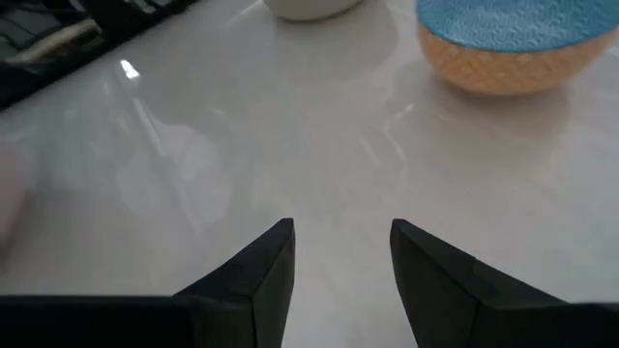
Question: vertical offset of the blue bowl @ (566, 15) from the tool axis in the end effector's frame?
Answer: 8.1 cm up

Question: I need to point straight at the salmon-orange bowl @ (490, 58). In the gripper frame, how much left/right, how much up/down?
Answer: 9.2 cm to the right, 5.6 cm up

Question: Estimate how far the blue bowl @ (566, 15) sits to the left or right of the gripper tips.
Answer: 15.1 cm to the right

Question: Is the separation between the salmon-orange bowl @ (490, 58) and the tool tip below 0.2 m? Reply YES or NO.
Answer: YES

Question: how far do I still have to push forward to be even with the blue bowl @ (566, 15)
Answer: 12.6 cm

